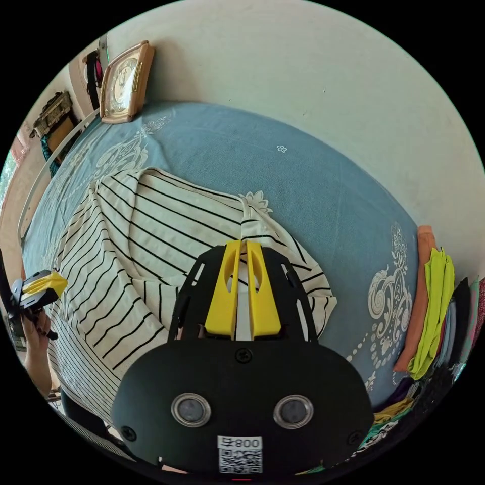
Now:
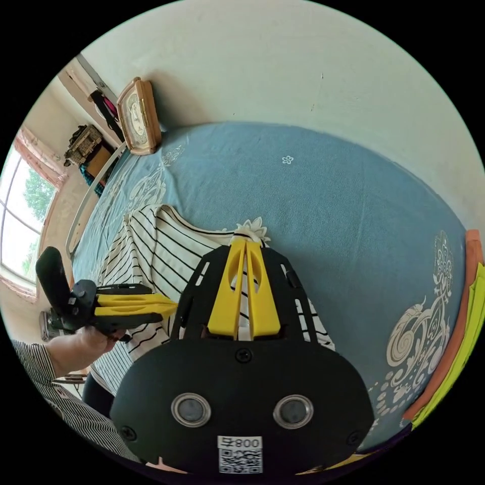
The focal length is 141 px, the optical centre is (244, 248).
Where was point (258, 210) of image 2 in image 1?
[259, 185]
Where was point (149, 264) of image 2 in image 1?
[126, 236]
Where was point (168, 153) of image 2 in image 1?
[150, 122]
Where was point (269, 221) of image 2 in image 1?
[269, 195]
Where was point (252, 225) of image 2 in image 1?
[254, 197]
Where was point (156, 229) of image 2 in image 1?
[136, 194]
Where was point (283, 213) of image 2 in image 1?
[281, 190]
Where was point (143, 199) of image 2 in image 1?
[116, 165]
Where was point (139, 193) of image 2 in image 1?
[110, 160]
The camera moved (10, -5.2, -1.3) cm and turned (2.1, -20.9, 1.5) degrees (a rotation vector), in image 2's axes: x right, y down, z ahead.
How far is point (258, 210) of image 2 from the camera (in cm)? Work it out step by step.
Same point in image 1: (259, 185)
Lens distortion: small
Corrected for the turn = (259, 185) rotated by (-2.1, 20.9, -1.5) degrees = (313, 183)
Disparity in x = 313 − 258 = 55 px
Pixels from centre = 313 − 244 = 69 px
Depth = (focal length × move right − pixels from centre × move ahead) ÷ disparity = (141 × 10 − 69 × (-1.3)) ÷ 55 = (1410 − (-89.7)) ÷ 55 = 1499.7 ÷ 55 = 27.3 cm
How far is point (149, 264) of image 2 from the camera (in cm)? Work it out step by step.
Same point in image 1: (126, 236)
Lens distortion: too large to triangulate
Depth by eye ≈ 31.5 cm
